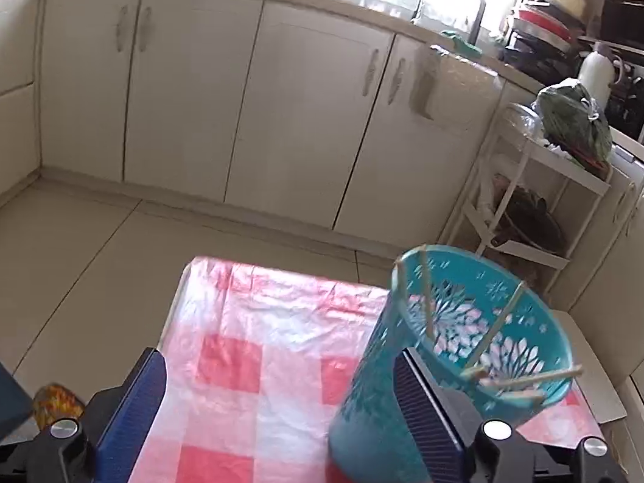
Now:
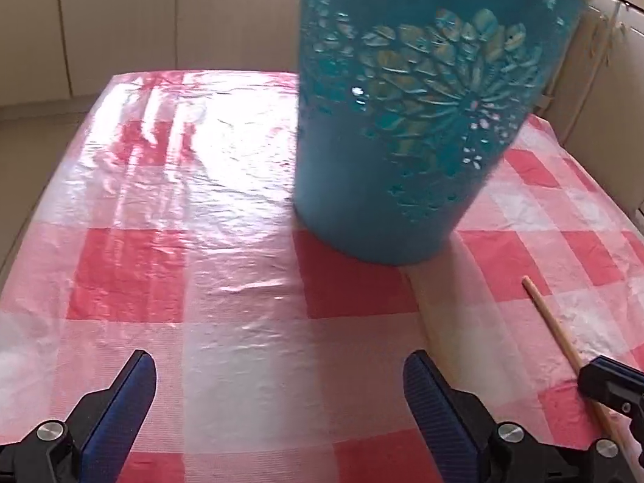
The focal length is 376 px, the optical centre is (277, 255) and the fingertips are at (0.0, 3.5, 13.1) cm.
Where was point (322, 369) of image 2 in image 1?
out of view
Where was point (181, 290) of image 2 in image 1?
out of view
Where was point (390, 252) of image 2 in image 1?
out of view
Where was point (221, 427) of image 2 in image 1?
out of view
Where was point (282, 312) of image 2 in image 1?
out of view
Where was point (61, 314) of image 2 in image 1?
out of view
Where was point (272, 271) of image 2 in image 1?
out of view
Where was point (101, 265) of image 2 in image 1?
[193, 477]
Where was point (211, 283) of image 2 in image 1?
out of view
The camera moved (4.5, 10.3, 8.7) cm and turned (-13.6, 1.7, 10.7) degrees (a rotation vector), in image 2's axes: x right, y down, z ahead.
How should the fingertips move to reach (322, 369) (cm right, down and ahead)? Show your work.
In image 1: out of view, so can't triangulate
Estimated depth ≈ 15.0 cm
Right of the camera ≈ 1.9 cm
Down from the camera ≈ 4.7 cm
Offset = (right, down, depth) - fingertips = (1.9, 4.7, 15.0) - (0.0, 3.5, 13.1) = (1.9, 1.2, 1.9) cm
Between the fingers? no
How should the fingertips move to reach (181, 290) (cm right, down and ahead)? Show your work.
In image 1: out of view, so can't triangulate
Estimated depth ≈ 16.8 cm
Right of the camera = (x - centre x) * depth / focal length = (181 - 277) * 16.8 / 376 = -4.3 cm
Down from the camera = (y - centre y) * depth / focal length = (290 - 255) * 16.8 / 376 = 1.6 cm
Offset = (right, down, depth) - fingertips = (-4.3, 1.6, 16.8) - (0.0, 3.5, 13.1) = (-4.3, -1.9, 3.7) cm
Between the fingers? no
